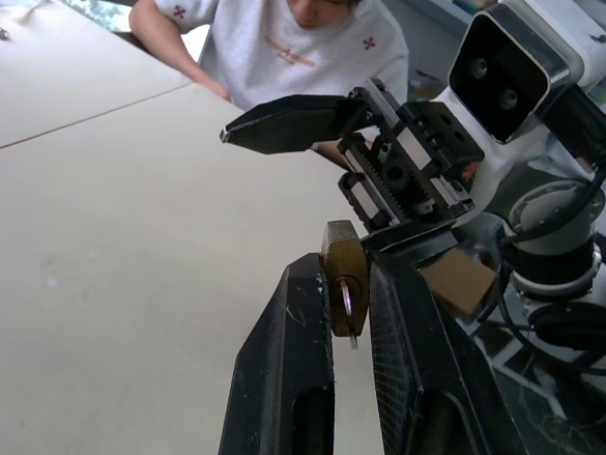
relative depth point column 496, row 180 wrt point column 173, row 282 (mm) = -77
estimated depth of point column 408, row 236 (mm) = 160
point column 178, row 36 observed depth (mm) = 747
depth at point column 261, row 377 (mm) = 63
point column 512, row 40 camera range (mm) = 141
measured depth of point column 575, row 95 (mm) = 151
